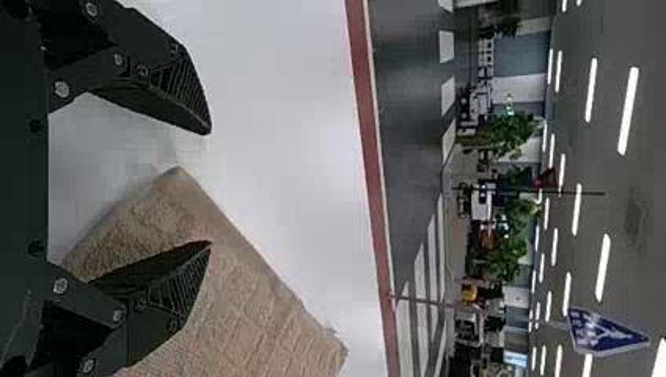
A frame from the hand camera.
The 3D distance between the spot at 622,360 and the spot at 303,234 comes to 21.3 feet.
From the lens, the spot at 622,360 is about 15.6 feet away.
Measured from the camera, the farther of the spot at 303,234 and the spot at 528,159 is the spot at 528,159.
The depth of the spot at 445,74 exceeds that of the spot at 340,190 by 19.6 feet.
In camera coordinates, the spot at 434,278 has a depth of 19.3 feet.
From where the picture was taken, the spot at 561,118 is about 31.5 feet away.
Between the spot at 561,118 and the spot at 445,74, the distance is 18.0 feet.
The spot at 528,159 and the spot at 434,278 sit about 27.5 feet from each other.
